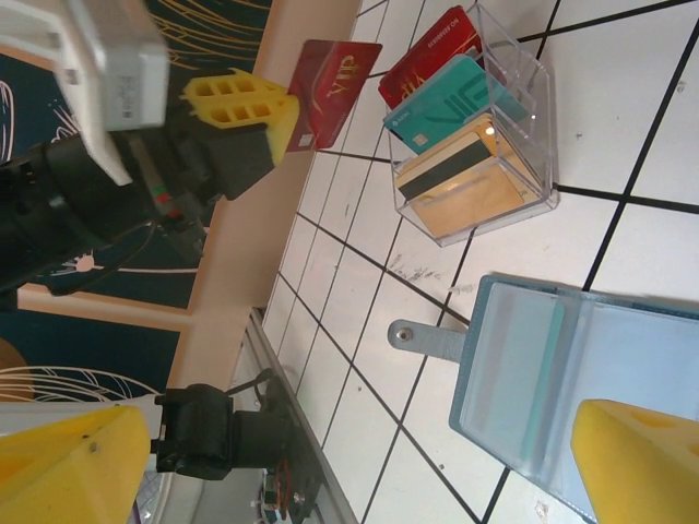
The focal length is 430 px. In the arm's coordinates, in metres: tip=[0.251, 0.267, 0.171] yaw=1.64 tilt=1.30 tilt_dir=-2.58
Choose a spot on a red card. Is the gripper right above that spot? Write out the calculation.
Red card: at (331, 73)
Where the gripper would land: right of the image
Gap right in the image ~ -0.054 m
Gap up in the image ~ 0.206 m
Image right, in the arm's axes = (cos(yaw), sin(yaw)) = (cos(1.64), sin(1.64)) = (-0.069, 0.998)
Image up, in the arm's axes = (-sin(yaw), cos(yaw)) = (-0.998, -0.069)
Move = gap right * image right + gap up * image up = -0.054 * (-0.069, 0.998) + 0.206 * (-0.998, -0.069) = (-0.202, -0.068) m
New position = tip + move = (0.251, 0.267) + (-0.202, -0.068) = (0.049, 0.199) m
Distance to move = sqrt((-0.202)**2 + (-0.068)**2) = 0.213 m
Lined up (within 0.02 m)? 0.213 >= 0.02, so no
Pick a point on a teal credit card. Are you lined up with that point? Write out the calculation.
Teal credit card: at (438, 109)
Where the gripper would land: right of the image
Gap right in the image ~ -0.050 m
Gap up in the image ~ 0.218 m
Image right, in the arm's axes = (cos(yaw), sin(yaw)) = (cos(1.64), sin(1.64)) = (-0.069, 0.998)
Image up, in the arm's axes = (-sin(yaw), cos(yaw)) = (-0.998, -0.069)
Move = gap right * image right + gap up * image up = -0.050 * (-0.069, 0.998) + 0.218 * (-0.998, -0.069) = (-0.214, -0.065) m
New position = tip + move = (0.251, 0.267) + (-0.214, -0.065) = (0.037, 0.202) m
Distance to move = sqrt((-0.214)**2 + (-0.065)**2) = 0.224 m
Lined up (within 0.02 m)? 0.224 >= 0.02, so no
